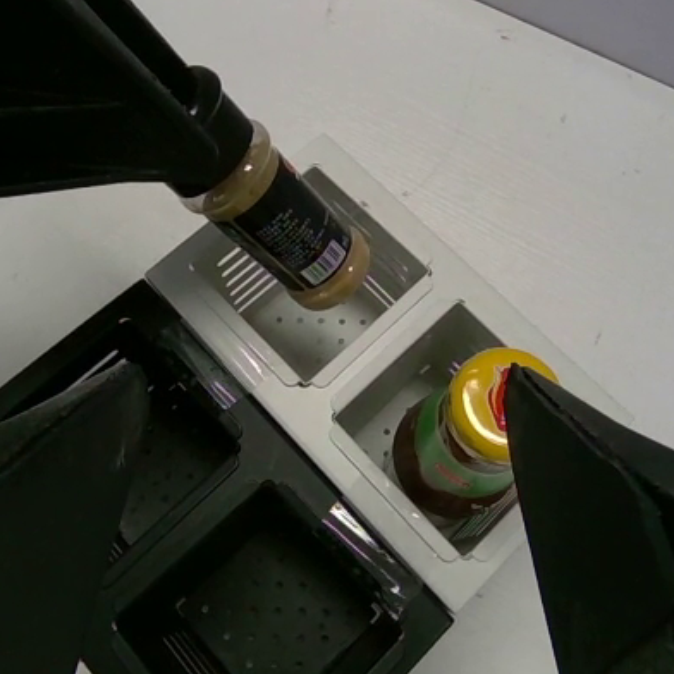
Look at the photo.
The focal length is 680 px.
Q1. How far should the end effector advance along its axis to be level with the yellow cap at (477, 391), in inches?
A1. 0.8 inches

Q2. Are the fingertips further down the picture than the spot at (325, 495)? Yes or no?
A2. No

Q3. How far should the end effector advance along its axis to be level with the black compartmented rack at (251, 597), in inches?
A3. 0.8 inches

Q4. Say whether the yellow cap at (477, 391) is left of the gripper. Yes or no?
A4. No

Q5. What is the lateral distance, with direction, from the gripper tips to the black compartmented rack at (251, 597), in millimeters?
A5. 46 millimeters to the left

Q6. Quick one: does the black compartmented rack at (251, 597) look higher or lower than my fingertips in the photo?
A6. Lower

